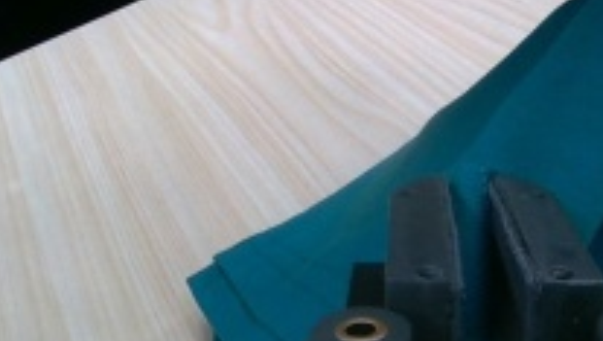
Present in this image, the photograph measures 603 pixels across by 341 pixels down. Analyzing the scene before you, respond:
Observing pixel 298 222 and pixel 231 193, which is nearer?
pixel 298 222

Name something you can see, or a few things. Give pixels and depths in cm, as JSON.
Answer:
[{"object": "worktop", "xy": [80, 199], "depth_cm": 31.6}]

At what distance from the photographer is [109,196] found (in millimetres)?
312

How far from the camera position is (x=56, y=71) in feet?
1.331

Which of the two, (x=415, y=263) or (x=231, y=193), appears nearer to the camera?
(x=415, y=263)

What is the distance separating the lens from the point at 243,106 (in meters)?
0.335

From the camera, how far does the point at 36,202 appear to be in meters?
0.322

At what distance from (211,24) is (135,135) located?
3.84 inches

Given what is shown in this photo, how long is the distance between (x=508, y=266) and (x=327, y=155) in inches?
8.23

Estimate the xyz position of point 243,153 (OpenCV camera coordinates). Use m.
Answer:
(-0.026, -0.008, 0.309)

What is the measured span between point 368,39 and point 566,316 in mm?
291

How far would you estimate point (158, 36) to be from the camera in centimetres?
40.7

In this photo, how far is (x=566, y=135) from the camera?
132 millimetres

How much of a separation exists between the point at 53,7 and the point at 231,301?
0.728 metres

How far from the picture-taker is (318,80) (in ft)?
1.096

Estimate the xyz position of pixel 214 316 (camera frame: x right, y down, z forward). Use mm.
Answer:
(-31, 53, 235)

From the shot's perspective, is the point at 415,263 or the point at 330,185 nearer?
the point at 415,263

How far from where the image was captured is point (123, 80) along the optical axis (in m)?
0.381
